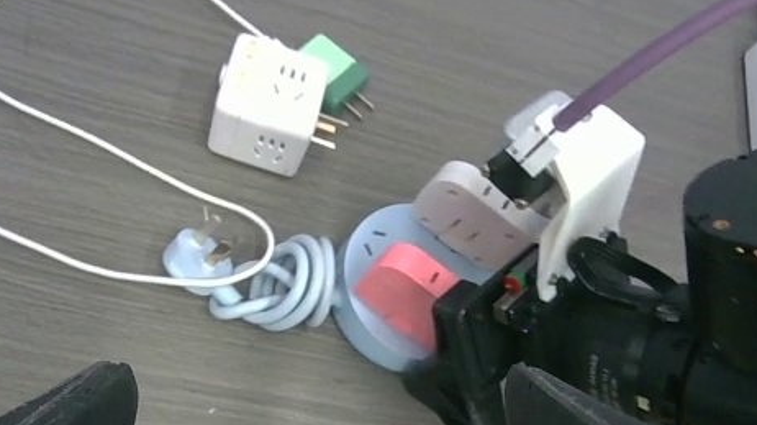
1. From the viewpoint of someone standing in front of the camera but facing away from the lens, on which side, right or left, does the pink power strip sit relative to the white adapter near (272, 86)?
[A] right
[B] left
A
2. Which horizontal direction in the image must a gripper holding the pink power strip go to deliver it to the white adapter, right or left?
[A] left
[B] right
A
